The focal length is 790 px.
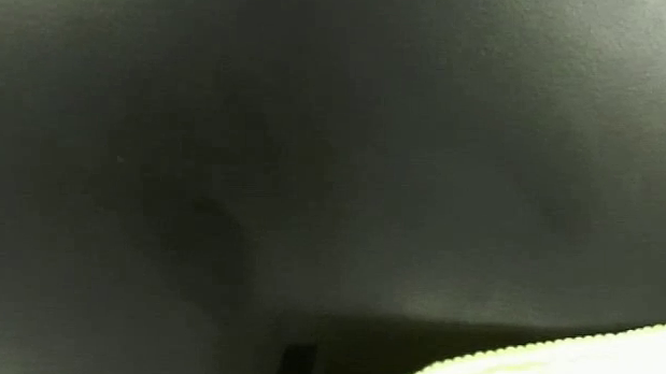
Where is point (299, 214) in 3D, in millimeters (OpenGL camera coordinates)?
(-7, -6, -176)

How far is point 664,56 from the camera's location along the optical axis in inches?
7.25

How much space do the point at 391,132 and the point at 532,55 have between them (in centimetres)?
3.6

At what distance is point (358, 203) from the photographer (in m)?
0.18

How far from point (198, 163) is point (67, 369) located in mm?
54

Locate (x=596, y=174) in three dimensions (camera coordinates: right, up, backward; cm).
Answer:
(6.4, 0.3, -18.7)

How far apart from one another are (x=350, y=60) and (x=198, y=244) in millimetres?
51

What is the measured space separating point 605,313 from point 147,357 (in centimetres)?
11.3

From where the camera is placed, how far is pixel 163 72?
16.4cm

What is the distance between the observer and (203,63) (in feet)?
0.54

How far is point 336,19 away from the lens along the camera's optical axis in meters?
0.17

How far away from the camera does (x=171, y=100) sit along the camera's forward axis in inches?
6.52

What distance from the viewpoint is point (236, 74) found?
0.548ft

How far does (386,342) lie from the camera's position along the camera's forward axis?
186mm

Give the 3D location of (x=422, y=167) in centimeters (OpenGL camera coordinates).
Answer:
(2.0, 0.4, -17.9)

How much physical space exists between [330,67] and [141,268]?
5.9 cm

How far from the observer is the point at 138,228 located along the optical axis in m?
0.17
